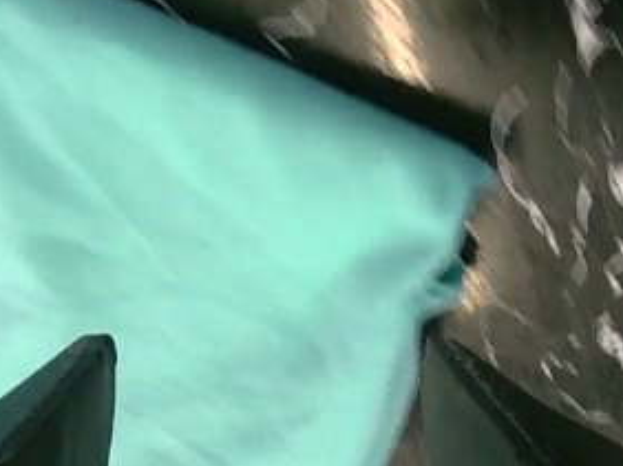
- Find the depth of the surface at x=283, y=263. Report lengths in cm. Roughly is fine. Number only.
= 22
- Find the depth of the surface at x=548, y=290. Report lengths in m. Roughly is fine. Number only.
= 0.21
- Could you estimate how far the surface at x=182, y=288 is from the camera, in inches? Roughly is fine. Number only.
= 9
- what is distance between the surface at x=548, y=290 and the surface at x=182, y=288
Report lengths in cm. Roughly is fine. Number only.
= 10
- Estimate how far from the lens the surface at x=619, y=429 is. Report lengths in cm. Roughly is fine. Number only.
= 23
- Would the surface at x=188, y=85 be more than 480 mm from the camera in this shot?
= No.
